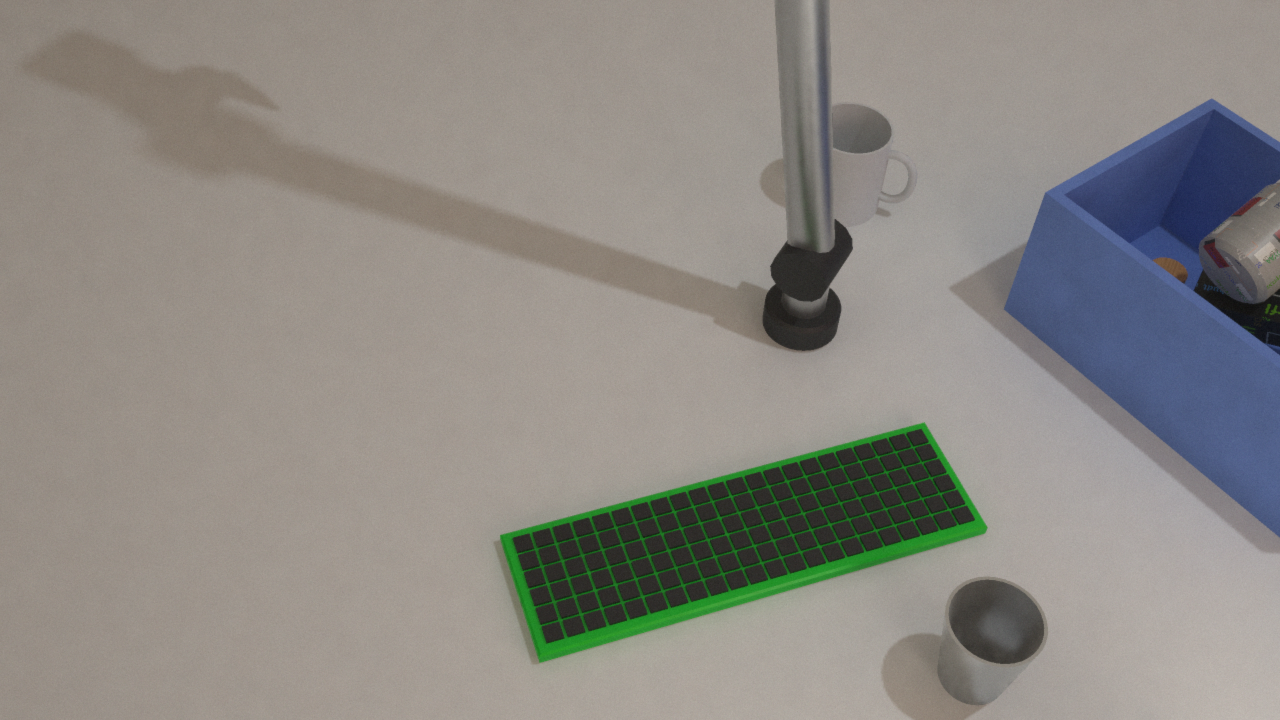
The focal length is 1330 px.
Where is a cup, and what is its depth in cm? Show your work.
Pixel: (990, 635)
Endpoints: (940, 680), (1026, 591)
Size in the image = √((1026 - 940)² + (680 - 591)²) = 124 px
Real size ≈ 10.5 cm
Depth = focal length · real size / size in the image = 1330 · 10.5 / 124 = 112.6 cm
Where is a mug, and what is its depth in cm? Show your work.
Pixel: (863, 168)
Endpoints: (873, 108), (875, 212)
Size in the image = √((875 - 873)² + (212 - 108)²) = 104 px
Real size ≈ 11.6 cm
Depth = focal length · real size / size in the image = 1330 · 11.6 / 104 = 148.3 cm
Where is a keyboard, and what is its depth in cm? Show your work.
Pixel: (735, 539)
Endpoints: (519, 599), (954, 472)
Size in the image = √((954 - 519)² + (599 - 472)²) = 453 px
Real size ≈ 43.1 cm
Depth = focal length · real size / size in the image = 1330 · 43.1 / 453 = 126.5 cm
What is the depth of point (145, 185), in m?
1.52
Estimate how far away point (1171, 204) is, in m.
1.50
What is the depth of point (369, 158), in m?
1.56
